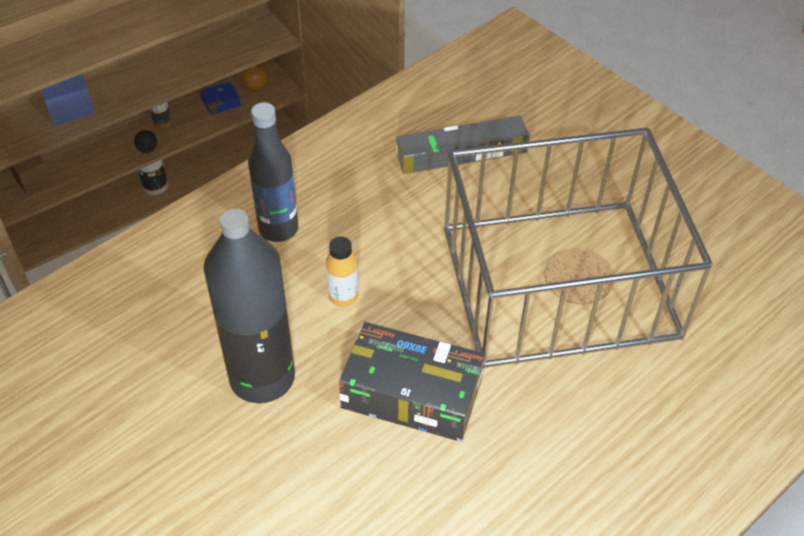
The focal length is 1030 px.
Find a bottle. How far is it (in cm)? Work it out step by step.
Position in the image: (249, 311)
Opposite edges: (214, 313), (285, 297)
Apparent size = sqrt((285 - 214)**2 + (313 - 297)**2) = 73 px
Actual size ~ 8.4 cm
Distance from the camera = focal length * actual size / apparent size = 1030 * 8.4 / 73 = 118.5 cm
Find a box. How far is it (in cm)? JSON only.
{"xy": [446, 139], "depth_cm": 158.4}
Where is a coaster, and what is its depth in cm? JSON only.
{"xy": [575, 270], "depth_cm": 147.1}
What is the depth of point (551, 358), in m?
1.38
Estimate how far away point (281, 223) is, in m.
1.47
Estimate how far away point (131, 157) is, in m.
2.52
